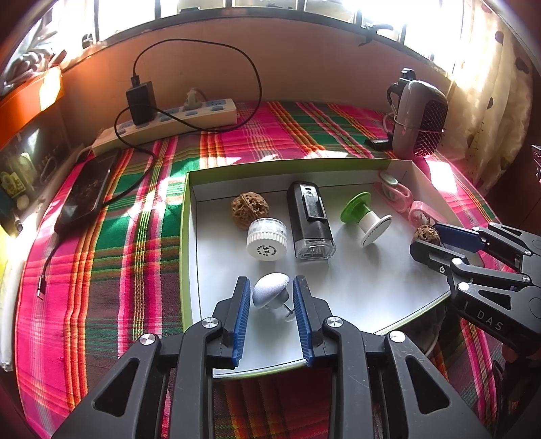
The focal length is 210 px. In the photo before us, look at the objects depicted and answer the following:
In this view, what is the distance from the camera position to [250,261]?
0.148 meters

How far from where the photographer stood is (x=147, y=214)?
17.3 cm

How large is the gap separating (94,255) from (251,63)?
1.293ft

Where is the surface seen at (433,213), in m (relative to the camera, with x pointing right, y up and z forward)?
(0.163, 0.016, 0.161)

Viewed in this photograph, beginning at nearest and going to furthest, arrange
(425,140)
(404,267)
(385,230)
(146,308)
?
1. (146,308)
2. (404,267)
3. (385,230)
4. (425,140)

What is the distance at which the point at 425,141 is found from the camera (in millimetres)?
231

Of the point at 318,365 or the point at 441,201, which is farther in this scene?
the point at 441,201

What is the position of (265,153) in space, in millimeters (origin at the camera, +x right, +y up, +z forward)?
(-6, 93, 242)

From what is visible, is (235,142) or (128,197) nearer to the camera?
(128,197)

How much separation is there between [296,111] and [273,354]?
15.32 inches

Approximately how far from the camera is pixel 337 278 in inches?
5.64

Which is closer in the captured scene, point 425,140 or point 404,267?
point 404,267

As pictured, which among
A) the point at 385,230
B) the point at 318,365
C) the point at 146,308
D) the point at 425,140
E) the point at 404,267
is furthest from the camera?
the point at 425,140

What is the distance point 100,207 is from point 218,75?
0.327 m

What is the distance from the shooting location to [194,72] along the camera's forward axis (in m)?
0.300

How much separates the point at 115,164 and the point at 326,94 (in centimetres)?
44.5

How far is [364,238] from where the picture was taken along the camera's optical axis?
0.152 meters

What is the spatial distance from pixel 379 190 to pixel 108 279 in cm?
27.6

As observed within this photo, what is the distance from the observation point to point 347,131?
31.2cm

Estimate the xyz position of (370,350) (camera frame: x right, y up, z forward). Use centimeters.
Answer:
(3.8, -4.6, 6.3)

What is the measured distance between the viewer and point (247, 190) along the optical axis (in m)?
0.184

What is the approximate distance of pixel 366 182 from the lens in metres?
0.208

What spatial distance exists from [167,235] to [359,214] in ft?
0.529
